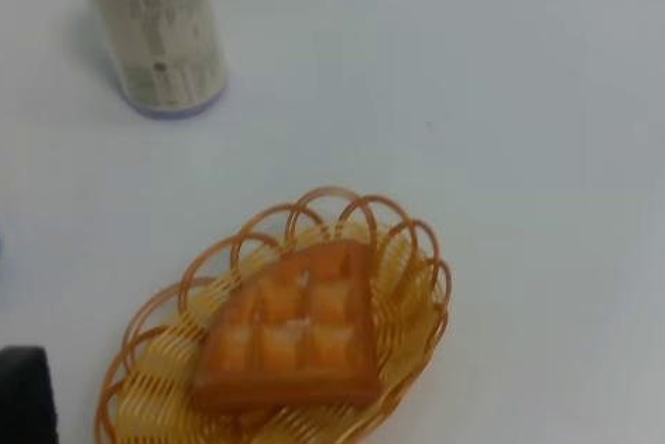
the waffle width, estimated ... 72 mm.
distance from camera to the waffle ... 381 mm.
est. distance the basket at (412,242) to the waffle at (295,331) ... 77 mm.
